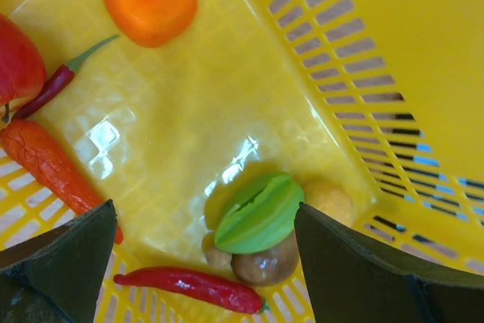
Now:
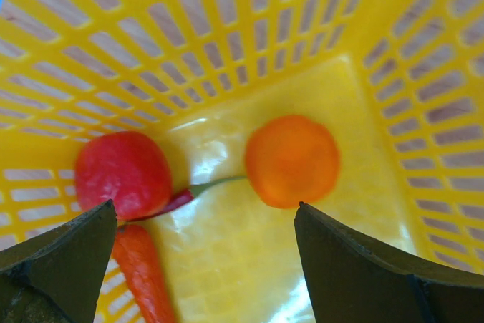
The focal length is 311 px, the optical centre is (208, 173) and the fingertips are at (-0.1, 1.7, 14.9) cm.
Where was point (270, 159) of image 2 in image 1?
out of view
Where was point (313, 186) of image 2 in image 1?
[176, 3]
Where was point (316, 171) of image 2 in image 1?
out of view
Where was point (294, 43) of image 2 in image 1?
out of view
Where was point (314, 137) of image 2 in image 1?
out of view
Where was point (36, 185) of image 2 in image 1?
out of view
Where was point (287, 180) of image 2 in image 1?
[150, 4]
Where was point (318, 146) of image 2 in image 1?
out of view
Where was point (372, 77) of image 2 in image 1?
out of view
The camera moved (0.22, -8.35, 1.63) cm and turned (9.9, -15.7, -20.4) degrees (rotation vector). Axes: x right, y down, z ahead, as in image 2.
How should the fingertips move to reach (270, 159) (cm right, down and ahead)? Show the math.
In image 1: out of view, so can't triangulate
Estimated depth ≈ 22.4 cm
Right of the camera = (x - centre x) × depth / focal length = (270 - 208) × 22.4 / 311 = 4.5 cm
Down from the camera = (y - centre y) × depth / focal length = (159 - 173) × 22.4 / 311 = -1.0 cm
From the fingertips = (right, down, depth) - fingertips = (4.5, -1.0, 22.4) - (-0.1, 1.7, 14.9) = (4.6, -2.7, 7.5) cm
Between the fingers? no
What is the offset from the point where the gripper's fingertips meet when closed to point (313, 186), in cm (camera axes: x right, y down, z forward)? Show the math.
In image 1: (176, 3)
Lens distortion: small
Corrected for the turn = (176, 3) rotated by (-9.9, 15.7, 20.4) degrees = (310, 77)
Parallax in y = 77 - 186 = -109 px
Pixels from centre = 77 - 173 = -96 px
Depth = (focal length × move down - pixels from centre × move ahead) / parallax = (311 × (-8.35) - (-96) × 1.63) / (-109) = (-2596.85 - (-156.48)) / (-109) = -2440.37 / (-109) = 22.4 cm
Right of the camera ≈ 7.7 cm
Down from the camera ≈ 1.0 cm
From the fingertips = (right, down, depth) - fingertips = (7.7, 1.0, 22.4) - (-0.1, 1.7, 14.9) = (7.8, -0.7, 7.5) cm
Between the fingers? no
